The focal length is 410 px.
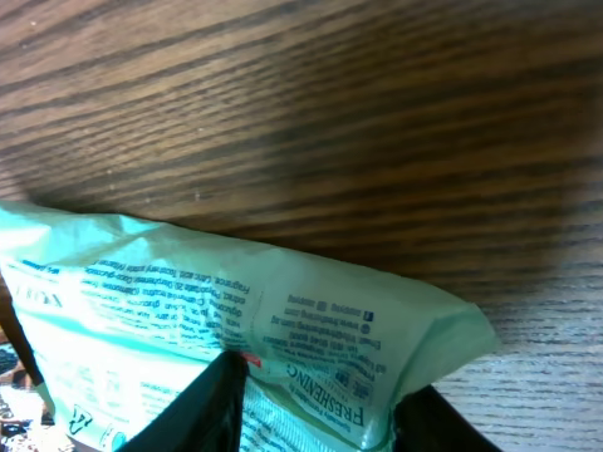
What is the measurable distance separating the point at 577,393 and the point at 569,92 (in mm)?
66

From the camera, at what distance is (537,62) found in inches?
2.59

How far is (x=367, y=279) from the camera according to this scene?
0.281ft

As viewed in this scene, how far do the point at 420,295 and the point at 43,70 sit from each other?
0.336 feet

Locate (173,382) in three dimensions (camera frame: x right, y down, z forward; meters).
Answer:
(-0.031, 0.039, 0.101)

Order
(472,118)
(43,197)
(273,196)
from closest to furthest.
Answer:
(472,118)
(273,196)
(43,197)

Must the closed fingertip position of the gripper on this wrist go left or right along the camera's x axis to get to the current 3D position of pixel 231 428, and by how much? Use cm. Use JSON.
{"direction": "left", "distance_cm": 1.8}

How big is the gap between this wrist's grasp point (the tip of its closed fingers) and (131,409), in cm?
5.3

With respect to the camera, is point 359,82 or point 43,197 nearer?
point 359,82

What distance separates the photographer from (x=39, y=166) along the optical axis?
11.3 centimetres

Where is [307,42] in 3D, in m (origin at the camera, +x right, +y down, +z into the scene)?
(0.001, -0.035, 0.077)

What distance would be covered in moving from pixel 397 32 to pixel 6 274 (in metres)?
0.110

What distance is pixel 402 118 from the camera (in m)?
0.077

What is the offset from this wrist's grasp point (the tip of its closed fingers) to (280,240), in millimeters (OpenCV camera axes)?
(-8, -31, 2)

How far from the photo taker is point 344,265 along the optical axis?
0.090 metres

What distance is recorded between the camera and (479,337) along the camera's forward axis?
8.7 cm

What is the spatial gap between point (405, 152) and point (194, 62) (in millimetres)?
48

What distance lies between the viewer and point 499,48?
0.067m

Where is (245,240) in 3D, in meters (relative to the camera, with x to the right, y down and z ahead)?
(-0.014, 0.004, 0.100)

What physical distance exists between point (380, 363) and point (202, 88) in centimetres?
6.7

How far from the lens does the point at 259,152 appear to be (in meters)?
0.089

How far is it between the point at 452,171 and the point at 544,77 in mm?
22

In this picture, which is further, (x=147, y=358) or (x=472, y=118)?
(x=147, y=358)

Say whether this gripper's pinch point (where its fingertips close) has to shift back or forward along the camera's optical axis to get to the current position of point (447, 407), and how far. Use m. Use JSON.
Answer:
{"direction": "back", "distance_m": 0.029}

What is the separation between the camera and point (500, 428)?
99 mm

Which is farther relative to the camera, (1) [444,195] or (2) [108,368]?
(2) [108,368]

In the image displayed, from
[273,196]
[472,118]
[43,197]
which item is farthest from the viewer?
[43,197]
